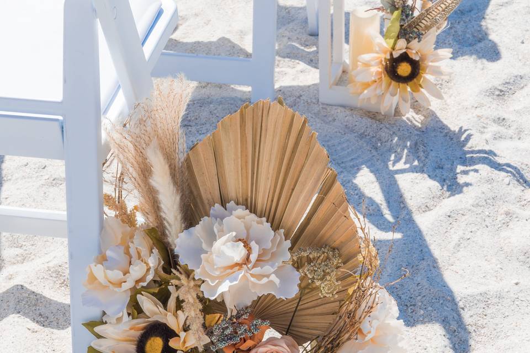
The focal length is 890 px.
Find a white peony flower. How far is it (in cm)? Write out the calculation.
Location: (238, 256)
Opposite edges: (184, 231), (297, 287)
Size in pixels = √((297 − 184)² + (287 − 231)²) = 126 px
Physical size ≈ 12.7 cm
Distance from the camera = focal length × physical size ÷ size in pixels = 890 × 12.7 ÷ 126 = 89.7 cm
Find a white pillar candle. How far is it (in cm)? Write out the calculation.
Location: (362, 33)
Opposite edges: (353, 69), (367, 7)
Size in pixels = √((367 − 353)² + (69 − 7)²) = 64 px
Physical size ≈ 12.2 cm
Distance from the camera = focal length × physical size ÷ size in pixels = 890 × 12.2 ÷ 64 = 169.7 cm
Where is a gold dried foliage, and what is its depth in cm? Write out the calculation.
Location: (281, 196)
Opposite edges: (238, 110), (333, 320)
Size in pixels = √((333 − 238)² + (320 − 110)²) = 230 px
Physical size ≈ 23.8 cm
Distance from the camera = focal length × physical size ÷ size in pixels = 890 × 23.8 ÷ 230 = 92.1 cm
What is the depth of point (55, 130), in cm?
91.6
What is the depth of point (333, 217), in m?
0.91
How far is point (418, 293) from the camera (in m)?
1.32
